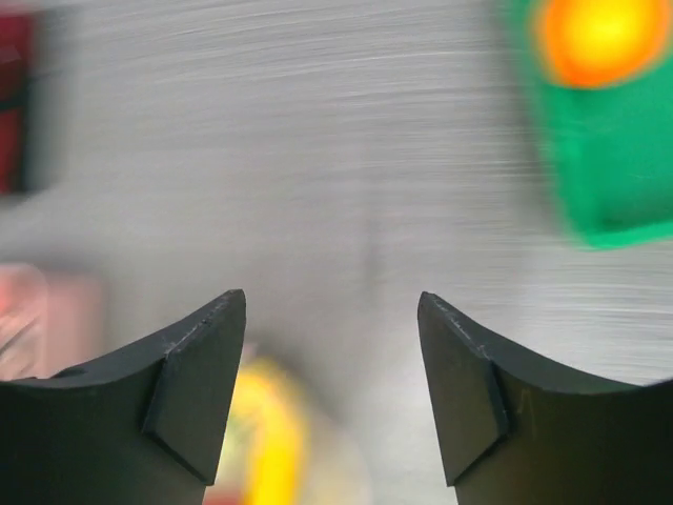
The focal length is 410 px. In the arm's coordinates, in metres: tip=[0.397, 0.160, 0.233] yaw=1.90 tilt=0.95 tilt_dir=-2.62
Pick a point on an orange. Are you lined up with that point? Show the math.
Orange: pixel (599, 36)
Where the gripper would land, going straight down: (396, 285)
Error right in the picture ≈ 0.140 m
Error up in the picture ≈ 0.167 m
Picture right, in the arm's axes = (cos(yaw), sin(yaw)) = (cos(1.90), sin(1.90)) = (-0.323, 0.946)
Picture up, in the arm's axes = (-sin(yaw), cos(yaw)) = (-0.946, -0.323)
Move = error right × picture right + error up × picture up = 0.140 × (-0.323, 0.946) + 0.167 × (-0.946, -0.323) = (-0.203, 0.078) m
Target = tip + move = (0.397, 0.160) + (-0.203, 0.078) = (0.194, 0.238) m
Length of the move = √((-0.203)² + 0.078²) = 0.217 m
Lined up (within 0.02 m)? 0.217 ≥ 0.02, so no
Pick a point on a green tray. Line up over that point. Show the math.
Green tray: pixel (620, 169)
Where the gripper would land, going straight down: (396, 285)
Error right in the picture ≈ 0.176 m
Error up in the picture ≈ 0.093 m
Picture right, in the arm's axes = (cos(yaw), sin(yaw)) = (cos(1.90), sin(1.90)) = (-0.323, 0.946)
Picture up, in the arm's axes = (-sin(yaw), cos(yaw)) = (-0.946, -0.323)
Move = error right × picture right + error up × picture up = 0.176 × (-0.323, 0.946) + 0.093 × (-0.946, -0.323) = (-0.145, 0.136) m
Target = tip + move = (0.397, 0.160) + (-0.145, 0.136) = (0.252, 0.296) m
Length of the move = √((-0.145)² + 0.136²) = 0.199 m
Lined up before the move (within 0.02 m)? 0.199 ≥ 0.02, so no
